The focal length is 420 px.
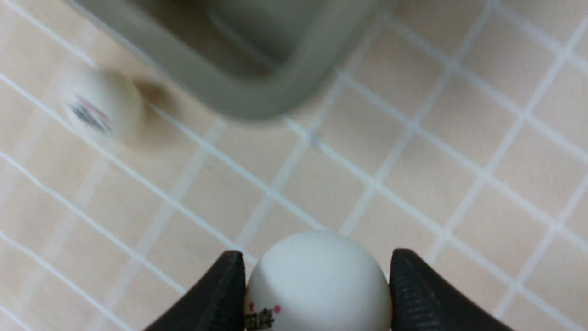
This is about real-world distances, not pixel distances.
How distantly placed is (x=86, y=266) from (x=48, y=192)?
52 millimetres

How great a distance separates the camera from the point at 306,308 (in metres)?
0.094

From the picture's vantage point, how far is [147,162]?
0.256 metres

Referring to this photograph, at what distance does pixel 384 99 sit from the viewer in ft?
0.800

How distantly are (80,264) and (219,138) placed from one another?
0.119m

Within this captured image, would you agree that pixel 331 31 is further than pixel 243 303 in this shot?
Yes

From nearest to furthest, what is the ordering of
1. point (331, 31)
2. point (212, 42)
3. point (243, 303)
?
point (243, 303) → point (331, 31) → point (212, 42)

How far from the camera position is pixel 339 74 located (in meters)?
0.245

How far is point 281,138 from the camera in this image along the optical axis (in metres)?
0.249

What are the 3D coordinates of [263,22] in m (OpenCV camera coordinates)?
(-0.023, -0.088, 0.245)

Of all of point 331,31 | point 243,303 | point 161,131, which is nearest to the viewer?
point 243,303

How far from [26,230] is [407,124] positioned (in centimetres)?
24.5

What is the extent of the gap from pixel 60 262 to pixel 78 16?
15.3 centimetres

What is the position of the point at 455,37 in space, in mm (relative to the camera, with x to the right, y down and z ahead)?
(87, -77, 239)

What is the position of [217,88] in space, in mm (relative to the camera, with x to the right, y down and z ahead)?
(-33, -32, 160)

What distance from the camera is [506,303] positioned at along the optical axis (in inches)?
9.50

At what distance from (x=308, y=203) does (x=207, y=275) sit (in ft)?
0.496

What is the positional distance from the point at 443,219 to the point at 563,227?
6.6 cm

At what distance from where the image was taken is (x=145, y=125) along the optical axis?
0.255 meters

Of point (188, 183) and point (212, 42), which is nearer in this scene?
point (212, 42)

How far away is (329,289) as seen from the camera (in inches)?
3.78

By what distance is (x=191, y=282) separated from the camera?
0.256 m

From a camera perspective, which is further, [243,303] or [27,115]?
[27,115]
